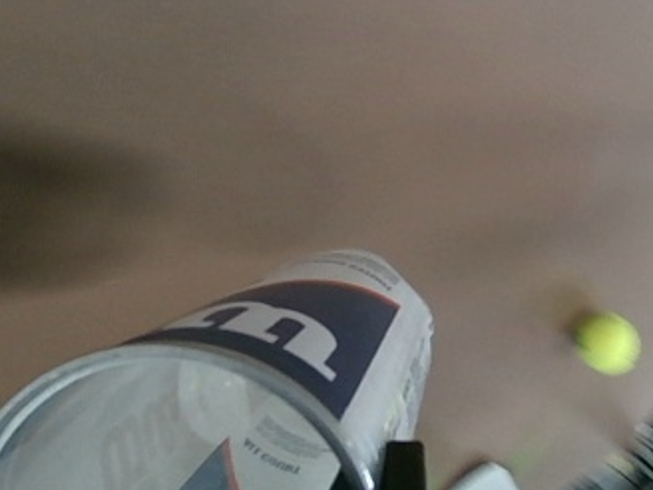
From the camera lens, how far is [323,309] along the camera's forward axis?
0.175m

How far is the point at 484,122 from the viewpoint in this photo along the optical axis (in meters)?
0.524

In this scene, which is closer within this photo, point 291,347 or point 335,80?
point 291,347

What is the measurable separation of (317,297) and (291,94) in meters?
0.239

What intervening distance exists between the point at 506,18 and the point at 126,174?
0.254 m

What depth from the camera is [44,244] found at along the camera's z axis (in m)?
0.367

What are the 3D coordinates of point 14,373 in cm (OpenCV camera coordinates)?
(-15.1, 6.3, 40.2)

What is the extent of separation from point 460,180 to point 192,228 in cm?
21.5

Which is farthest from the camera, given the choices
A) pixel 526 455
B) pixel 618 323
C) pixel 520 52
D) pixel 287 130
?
pixel 526 455

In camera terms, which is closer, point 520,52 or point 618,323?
point 520,52

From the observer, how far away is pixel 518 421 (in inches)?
36.90

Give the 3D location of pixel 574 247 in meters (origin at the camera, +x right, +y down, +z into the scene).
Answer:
(0.247, 0.003, 0.744)

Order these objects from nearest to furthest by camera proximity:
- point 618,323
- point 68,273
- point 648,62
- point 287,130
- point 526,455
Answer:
point 68,273 → point 287,130 → point 648,62 → point 618,323 → point 526,455

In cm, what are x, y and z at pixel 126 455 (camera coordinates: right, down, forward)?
(-4.5, 4.8, 18.7)

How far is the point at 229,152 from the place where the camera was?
402 millimetres

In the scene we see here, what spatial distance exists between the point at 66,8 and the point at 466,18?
0.771 ft

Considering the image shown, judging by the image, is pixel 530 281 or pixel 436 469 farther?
pixel 436 469

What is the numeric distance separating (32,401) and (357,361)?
61mm

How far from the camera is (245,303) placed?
0.172 metres

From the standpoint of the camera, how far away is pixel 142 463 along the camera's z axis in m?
0.190

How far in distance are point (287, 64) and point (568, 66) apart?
0.839ft

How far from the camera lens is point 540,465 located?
3.654 feet

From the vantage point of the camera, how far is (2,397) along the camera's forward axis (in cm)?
40.6
